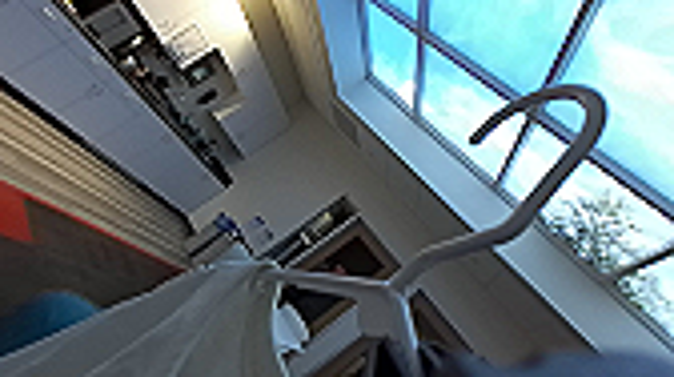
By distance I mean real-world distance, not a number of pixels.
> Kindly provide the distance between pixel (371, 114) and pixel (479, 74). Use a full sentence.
The segment joining pixel (371, 114) and pixel (479, 74) has a length of 62.5 inches.
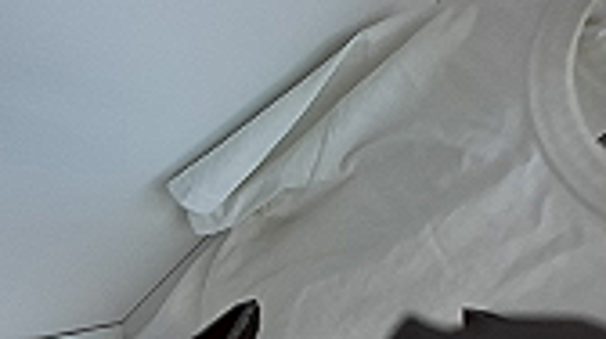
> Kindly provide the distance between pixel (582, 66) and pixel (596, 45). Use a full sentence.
The segment joining pixel (582, 66) and pixel (596, 45) has a length of 0.7 inches.
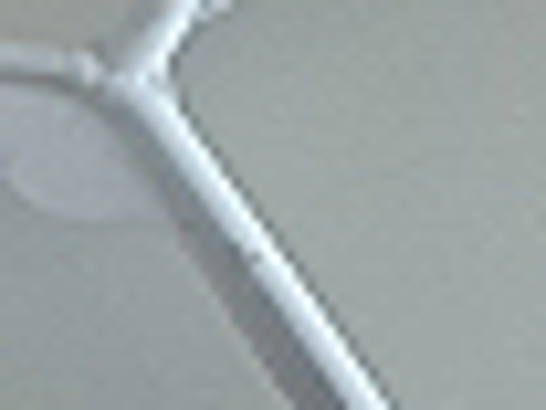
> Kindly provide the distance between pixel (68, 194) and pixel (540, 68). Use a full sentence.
The segment joining pixel (68, 194) and pixel (540, 68) has a length of 3.2 inches.
